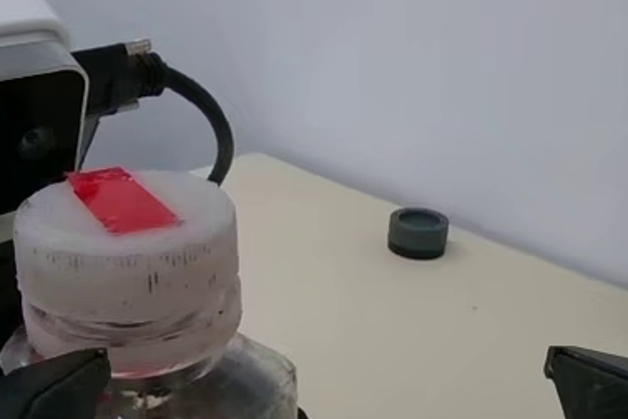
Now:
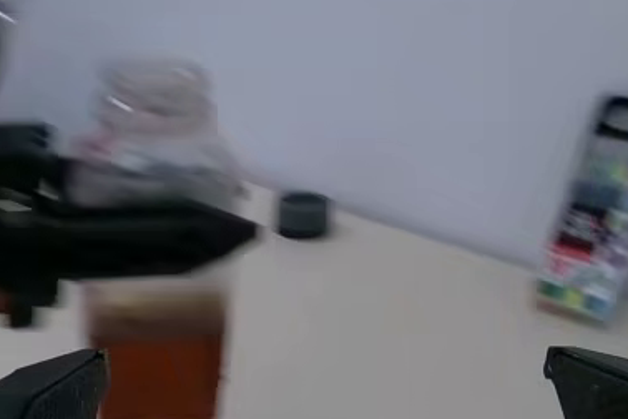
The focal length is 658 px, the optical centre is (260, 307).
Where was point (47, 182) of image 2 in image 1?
moved
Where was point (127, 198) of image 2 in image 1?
moved
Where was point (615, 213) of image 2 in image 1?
out of view
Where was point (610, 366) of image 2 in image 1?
on the gripper
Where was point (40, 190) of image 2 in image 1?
moved
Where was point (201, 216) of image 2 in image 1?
moved
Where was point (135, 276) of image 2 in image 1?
moved
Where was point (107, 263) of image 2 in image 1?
moved
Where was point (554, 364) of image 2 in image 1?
on the gripper
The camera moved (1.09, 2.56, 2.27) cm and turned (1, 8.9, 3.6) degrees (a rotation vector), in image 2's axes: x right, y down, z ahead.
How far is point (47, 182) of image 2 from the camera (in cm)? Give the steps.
Match in image 1: it moved, so can't triangulate
Depth ≈ 22.9 cm
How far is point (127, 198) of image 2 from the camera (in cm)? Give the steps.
Match in image 1: it moved, so can't triangulate
Depth ≈ 23.3 cm
